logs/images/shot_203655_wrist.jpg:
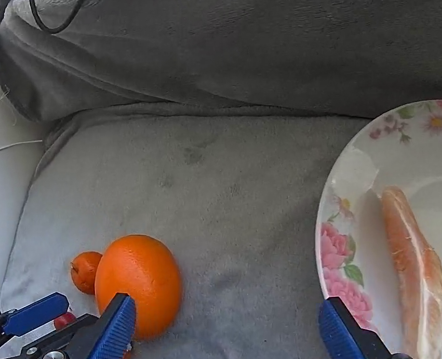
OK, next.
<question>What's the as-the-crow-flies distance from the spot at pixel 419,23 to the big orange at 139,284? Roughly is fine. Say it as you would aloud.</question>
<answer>Twenty-two centimetres</answer>
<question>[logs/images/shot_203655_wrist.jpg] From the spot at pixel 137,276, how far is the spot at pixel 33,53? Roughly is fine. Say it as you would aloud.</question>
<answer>Twenty-seven centimetres</answer>
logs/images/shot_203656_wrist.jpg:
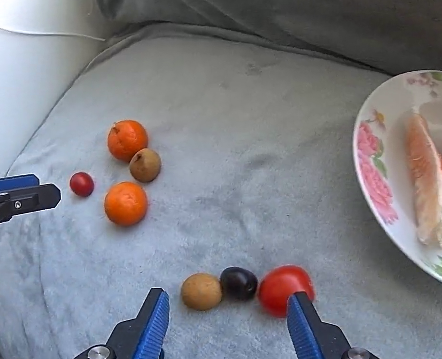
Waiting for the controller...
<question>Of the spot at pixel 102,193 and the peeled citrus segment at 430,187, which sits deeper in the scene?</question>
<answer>The spot at pixel 102,193</answer>
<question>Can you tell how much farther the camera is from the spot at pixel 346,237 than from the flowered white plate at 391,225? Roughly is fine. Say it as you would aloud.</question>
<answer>Three centimetres</answer>
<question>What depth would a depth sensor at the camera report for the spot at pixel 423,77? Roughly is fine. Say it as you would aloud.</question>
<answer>Nineteen centimetres</answer>
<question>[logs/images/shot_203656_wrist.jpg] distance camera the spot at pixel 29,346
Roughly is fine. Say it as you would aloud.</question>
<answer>Twenty-one centimetres</answer>
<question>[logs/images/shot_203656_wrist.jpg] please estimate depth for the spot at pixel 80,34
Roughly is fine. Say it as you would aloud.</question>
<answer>Forty centimetres</answer>
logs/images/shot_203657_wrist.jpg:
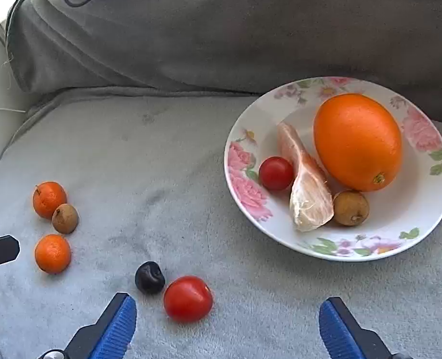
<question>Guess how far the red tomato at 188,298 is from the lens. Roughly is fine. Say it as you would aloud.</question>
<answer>Eighteen centimetres</answer>
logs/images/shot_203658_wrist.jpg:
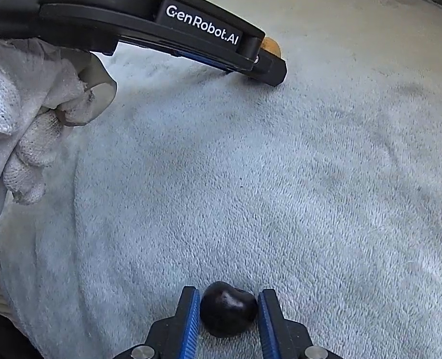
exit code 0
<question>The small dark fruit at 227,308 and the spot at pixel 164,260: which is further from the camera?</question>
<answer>The spot at pixel 164,260</answer>
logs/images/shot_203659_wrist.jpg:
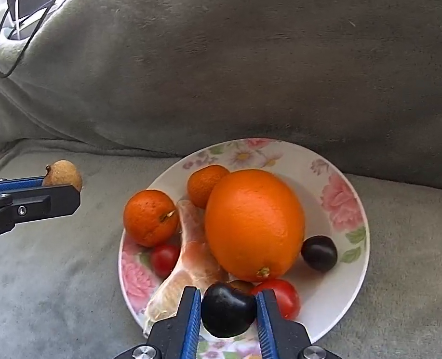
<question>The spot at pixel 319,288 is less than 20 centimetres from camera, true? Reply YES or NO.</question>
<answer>YES</answer>
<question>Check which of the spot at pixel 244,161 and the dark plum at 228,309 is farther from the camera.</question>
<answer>The spot at pixel 244,161</answer>
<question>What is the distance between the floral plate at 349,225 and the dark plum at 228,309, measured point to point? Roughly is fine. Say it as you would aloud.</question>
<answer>Eleven centimetres</answer>
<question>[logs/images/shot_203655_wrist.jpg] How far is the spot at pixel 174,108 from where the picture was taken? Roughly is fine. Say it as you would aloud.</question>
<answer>Thirty centimetres</answer>
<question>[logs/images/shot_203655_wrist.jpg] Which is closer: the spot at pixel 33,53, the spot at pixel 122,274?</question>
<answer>The spot at pixel 122,274</answer>
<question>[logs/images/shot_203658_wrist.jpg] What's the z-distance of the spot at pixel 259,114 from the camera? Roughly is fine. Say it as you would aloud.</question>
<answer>Eighteen centimetres</answer>
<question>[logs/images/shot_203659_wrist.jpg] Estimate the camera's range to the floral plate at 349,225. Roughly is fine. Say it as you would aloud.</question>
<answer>Eighteen centimetres</answer>
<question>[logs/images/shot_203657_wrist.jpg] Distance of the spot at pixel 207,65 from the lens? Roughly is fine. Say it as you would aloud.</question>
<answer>Thirty centimetres</answer>
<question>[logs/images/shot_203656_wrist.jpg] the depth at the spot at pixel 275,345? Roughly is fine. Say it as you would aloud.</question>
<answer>Sixteen centimetres</answer>
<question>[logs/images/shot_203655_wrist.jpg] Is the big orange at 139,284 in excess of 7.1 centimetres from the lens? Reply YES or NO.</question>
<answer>YES</answer>
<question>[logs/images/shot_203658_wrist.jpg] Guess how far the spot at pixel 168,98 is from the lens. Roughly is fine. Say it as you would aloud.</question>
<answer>Twenty-one centimetres</answer>
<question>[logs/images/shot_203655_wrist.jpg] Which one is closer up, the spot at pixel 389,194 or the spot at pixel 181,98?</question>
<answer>The spot at pixel 389,194</answer>
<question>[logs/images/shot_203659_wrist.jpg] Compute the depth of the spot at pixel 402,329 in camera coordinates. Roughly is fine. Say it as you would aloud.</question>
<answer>Fifteen centimetres</answer>
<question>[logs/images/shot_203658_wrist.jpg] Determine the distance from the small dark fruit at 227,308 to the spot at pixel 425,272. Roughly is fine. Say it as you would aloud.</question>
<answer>Nine centimetres</answer>
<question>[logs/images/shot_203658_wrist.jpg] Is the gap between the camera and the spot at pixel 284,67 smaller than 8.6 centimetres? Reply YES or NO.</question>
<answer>NO</answer>
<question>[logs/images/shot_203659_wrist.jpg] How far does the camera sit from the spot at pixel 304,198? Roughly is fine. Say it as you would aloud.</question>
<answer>Twenty-two centimetres</answer>
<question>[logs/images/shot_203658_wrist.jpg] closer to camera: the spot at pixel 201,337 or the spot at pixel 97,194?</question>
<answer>The spot at pixel 201,337</answer>
